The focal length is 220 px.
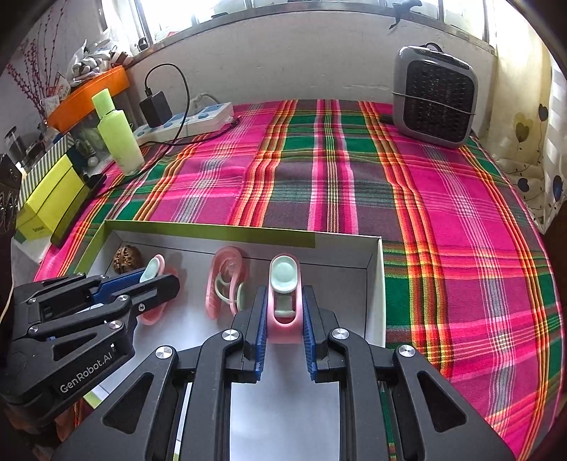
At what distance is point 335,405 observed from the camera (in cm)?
9.2

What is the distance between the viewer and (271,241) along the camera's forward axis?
13.4 cm

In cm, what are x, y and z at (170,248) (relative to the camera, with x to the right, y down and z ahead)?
(-9.7, 0.9, 17.3)

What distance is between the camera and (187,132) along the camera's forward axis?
317 millimetres

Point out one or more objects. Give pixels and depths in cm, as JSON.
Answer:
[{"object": "grey fan heater", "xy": [436, 103], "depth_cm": 17.9}]

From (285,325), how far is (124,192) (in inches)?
12.00

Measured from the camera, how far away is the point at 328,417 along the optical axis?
0.09 meters

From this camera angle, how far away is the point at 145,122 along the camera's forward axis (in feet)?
1.64

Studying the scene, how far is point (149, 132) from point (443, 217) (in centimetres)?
48.3

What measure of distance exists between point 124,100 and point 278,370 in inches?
27.10

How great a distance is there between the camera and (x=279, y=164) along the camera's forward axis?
0.22 metres

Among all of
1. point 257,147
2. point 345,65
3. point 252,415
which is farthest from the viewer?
point 345,65

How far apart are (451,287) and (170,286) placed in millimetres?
200

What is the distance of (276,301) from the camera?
0.360 feet

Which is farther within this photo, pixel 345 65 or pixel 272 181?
pixel 345 65

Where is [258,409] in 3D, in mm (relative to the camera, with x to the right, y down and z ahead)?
(-13, 98, 96)

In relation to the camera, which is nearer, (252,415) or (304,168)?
(252,415)

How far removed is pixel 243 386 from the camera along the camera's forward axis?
0.346ft
